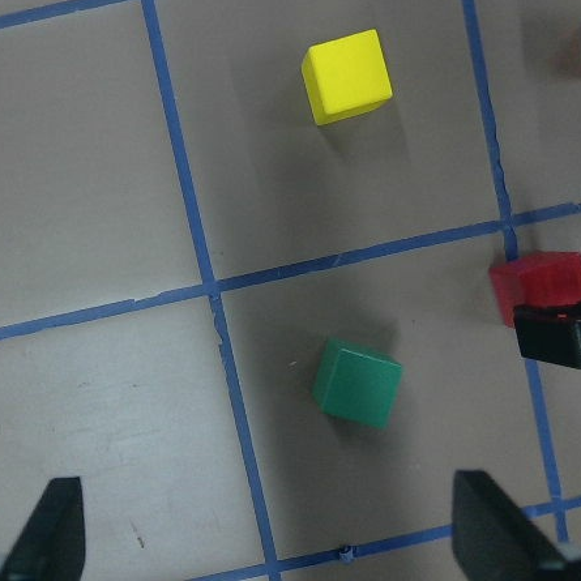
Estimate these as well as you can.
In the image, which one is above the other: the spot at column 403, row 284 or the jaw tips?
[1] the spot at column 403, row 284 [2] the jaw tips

1

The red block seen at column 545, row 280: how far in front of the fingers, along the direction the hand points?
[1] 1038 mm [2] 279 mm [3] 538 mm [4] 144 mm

2

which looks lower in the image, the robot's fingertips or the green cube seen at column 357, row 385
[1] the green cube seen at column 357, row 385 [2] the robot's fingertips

2

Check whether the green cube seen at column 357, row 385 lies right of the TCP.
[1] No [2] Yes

2

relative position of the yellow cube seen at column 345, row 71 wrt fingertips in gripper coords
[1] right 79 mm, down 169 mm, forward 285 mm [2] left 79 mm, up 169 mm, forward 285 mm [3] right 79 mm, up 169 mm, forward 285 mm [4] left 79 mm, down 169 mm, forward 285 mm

3

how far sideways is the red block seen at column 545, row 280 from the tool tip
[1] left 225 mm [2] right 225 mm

2

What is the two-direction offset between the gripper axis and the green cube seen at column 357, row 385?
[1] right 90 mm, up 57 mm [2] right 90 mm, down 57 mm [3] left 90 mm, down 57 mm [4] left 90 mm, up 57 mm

2

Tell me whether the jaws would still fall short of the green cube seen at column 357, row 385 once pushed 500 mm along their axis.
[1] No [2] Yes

1

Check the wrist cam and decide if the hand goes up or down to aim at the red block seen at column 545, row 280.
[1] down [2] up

2

